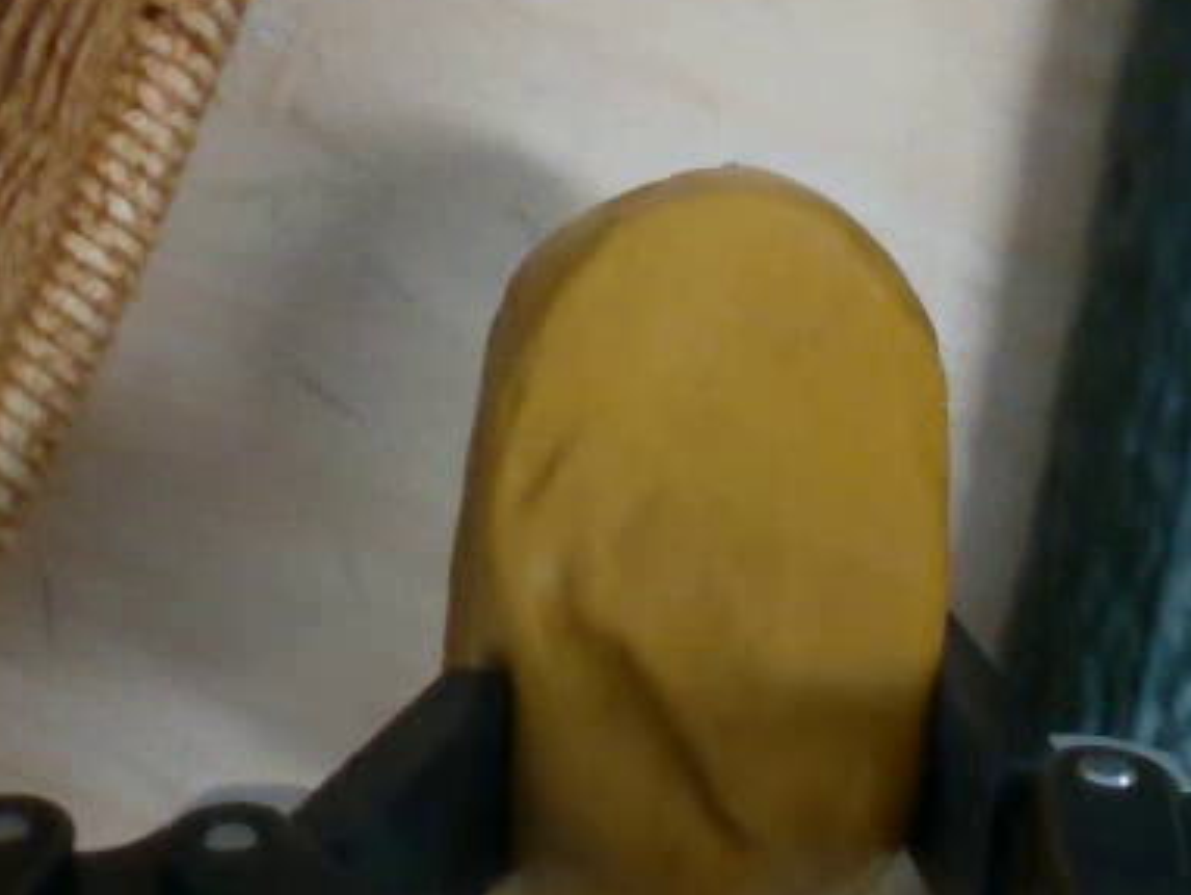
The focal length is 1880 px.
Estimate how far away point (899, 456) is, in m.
0.18
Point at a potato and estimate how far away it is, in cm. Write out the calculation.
Pixel: (715, 597)
Opposite edges: (450, 590), (946, 590)
Size in pixels = 946 − 450 = 496 px
Physical size ≈ 4.7 cm
Distance = focal length × physical size / size in pixels = 1880 × 4.7 / 496 = 17.8 cm
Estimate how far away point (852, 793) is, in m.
0.17
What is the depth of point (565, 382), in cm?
17.9
